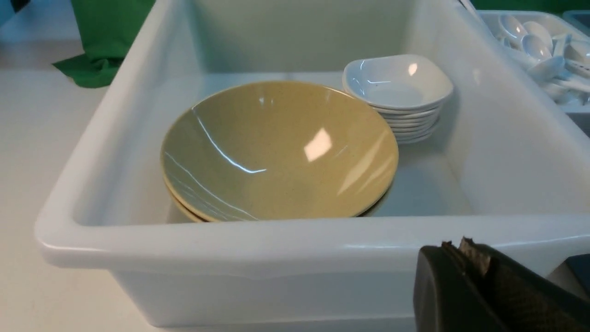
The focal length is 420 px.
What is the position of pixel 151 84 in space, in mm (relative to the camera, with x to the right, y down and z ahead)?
(-150, -89, 430)

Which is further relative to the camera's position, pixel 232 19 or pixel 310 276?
pixel 232 19

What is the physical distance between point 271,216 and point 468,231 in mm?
219

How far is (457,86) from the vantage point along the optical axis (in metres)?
0.510

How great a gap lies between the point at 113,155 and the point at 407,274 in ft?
0.789

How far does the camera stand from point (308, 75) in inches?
27.40

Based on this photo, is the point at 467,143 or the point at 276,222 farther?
the point at 467,143

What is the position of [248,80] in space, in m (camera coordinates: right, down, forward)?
(-0.078, -0.148, 0.678)

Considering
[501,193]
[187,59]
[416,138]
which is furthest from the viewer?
[187,59]

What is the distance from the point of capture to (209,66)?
2.246ft

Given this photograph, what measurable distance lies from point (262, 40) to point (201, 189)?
1.132ft

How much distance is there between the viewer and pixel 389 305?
340 millimetres

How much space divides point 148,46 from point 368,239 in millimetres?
334

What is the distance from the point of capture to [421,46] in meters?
0.625

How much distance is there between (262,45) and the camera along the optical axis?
670 mm

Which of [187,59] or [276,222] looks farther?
[187,59]

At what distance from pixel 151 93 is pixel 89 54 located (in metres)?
0.338

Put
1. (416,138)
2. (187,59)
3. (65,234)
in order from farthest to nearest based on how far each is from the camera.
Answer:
1. (187,59)
2. (416,138)
3. (65,234)

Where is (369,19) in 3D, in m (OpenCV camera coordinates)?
(0.115, -0.238, 0.655)

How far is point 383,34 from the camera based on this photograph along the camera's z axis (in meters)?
0.672

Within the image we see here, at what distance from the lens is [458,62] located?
1.677 ft

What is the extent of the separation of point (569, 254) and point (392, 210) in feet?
0.694

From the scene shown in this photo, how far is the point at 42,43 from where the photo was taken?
80.1 centimetres
